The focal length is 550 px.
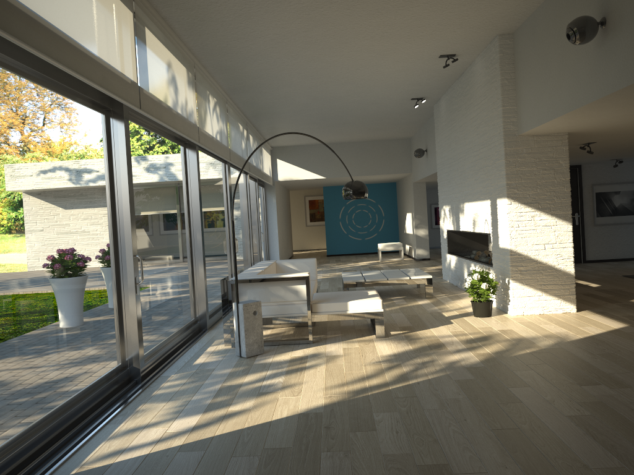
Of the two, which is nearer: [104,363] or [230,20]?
[104,363]

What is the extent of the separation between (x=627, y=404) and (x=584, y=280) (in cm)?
576

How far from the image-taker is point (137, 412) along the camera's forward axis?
11.6 ft

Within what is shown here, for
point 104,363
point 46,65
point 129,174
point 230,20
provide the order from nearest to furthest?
point 46,65 → point 104,363 → point 129,174 → point 230,20

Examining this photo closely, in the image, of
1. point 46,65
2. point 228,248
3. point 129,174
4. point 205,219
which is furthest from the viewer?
point 228,248

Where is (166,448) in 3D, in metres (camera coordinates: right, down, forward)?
(-0.80, 1.16, 2.91)

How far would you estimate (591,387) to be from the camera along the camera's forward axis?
3493 mm

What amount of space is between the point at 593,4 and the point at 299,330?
13.0 ft

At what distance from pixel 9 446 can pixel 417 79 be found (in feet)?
21.6

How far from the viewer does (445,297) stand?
298 inches

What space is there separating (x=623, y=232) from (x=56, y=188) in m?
10.7

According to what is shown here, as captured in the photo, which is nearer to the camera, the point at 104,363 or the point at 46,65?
the point at 46,65

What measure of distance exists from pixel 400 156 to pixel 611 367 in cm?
1015

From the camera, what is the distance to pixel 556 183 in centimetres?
593

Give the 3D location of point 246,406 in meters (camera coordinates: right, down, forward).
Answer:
(-0.45, 1.13, 3.52)

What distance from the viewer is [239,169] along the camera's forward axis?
9.11m

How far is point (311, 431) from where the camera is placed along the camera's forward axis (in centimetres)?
303

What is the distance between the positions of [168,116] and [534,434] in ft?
12.8

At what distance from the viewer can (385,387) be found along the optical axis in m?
3.74

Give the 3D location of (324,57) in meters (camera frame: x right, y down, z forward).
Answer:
(0.08, -2.01, 6.37)

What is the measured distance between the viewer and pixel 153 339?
4.72 meters

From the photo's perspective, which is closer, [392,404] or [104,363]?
[392,404]

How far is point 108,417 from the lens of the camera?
3487 millimetres
